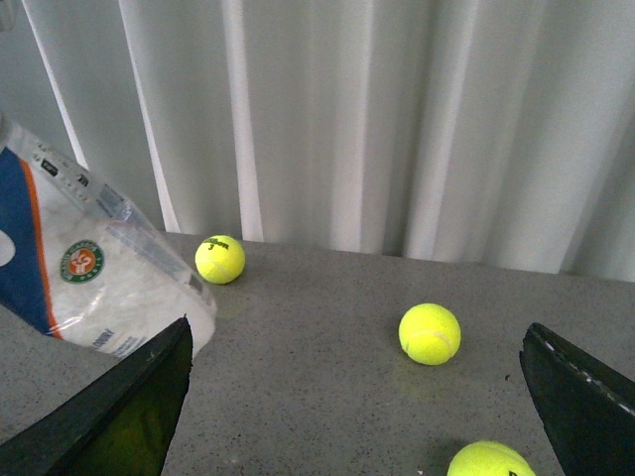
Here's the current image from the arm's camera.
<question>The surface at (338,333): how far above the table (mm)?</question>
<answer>0 mm</answer>
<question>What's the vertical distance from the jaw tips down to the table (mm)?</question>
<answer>280 mm</answer>
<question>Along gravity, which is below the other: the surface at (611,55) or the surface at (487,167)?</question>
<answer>the surface at (487,167)</answer>
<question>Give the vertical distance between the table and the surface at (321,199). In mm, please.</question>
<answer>84 mm</answer>
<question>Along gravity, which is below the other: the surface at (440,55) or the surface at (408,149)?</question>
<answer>the surface at (408,149)</answer>
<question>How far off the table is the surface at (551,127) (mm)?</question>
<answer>222 mm</answer>
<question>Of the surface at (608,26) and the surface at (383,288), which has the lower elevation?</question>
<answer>the surface at (383,288)</answer>
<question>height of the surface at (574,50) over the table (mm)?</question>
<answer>314 mm</answer>
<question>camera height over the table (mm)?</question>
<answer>350 mm</answer>
